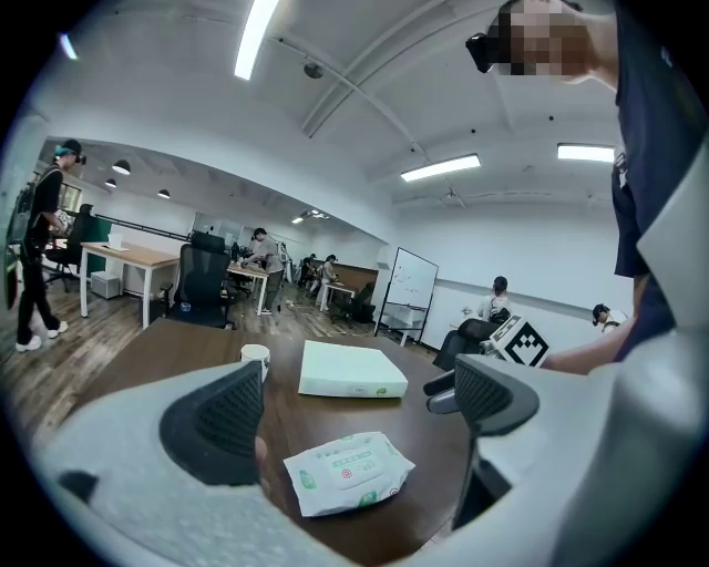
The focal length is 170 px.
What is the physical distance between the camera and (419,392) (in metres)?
0.520

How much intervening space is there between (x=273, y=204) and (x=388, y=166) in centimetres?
387.9

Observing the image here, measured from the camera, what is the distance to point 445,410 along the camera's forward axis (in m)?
0.175

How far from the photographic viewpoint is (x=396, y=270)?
2668 mm

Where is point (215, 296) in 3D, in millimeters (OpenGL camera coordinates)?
(-1477, -158, -1400)

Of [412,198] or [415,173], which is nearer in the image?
[415,173]

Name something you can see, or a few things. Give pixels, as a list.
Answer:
- pack (349, 472)

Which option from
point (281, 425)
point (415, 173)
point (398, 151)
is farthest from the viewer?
point (398, 151)

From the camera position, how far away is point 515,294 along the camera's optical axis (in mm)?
2191

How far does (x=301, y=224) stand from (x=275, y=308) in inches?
113.74

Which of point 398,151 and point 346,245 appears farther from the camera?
point 346,245

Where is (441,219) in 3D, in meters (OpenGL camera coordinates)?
(1.847, 1.387, -3.457)

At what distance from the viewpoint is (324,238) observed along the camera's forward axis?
5227mm

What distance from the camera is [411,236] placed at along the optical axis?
4004 mm

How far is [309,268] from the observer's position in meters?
4.864

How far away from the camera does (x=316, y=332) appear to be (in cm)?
270.3

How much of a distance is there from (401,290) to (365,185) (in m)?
2.499

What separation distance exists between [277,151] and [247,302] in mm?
2977
